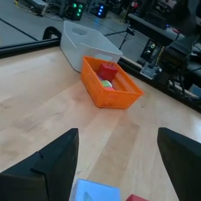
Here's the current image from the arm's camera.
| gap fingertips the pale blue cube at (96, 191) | 13.5 cm |
